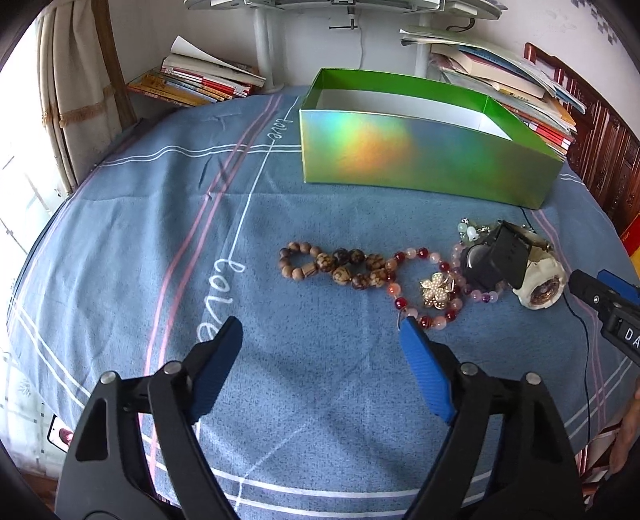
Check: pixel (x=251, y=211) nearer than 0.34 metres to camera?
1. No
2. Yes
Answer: 2. Yes
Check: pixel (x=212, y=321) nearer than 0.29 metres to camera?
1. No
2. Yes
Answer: 2. Yes
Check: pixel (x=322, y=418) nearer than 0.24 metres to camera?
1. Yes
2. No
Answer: 1. Yes
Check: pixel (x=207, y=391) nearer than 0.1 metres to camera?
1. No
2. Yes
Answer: 2. Yes
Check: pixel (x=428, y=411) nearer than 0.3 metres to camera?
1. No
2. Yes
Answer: 2. Yes
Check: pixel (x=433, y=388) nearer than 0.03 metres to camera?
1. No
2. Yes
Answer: 1. No
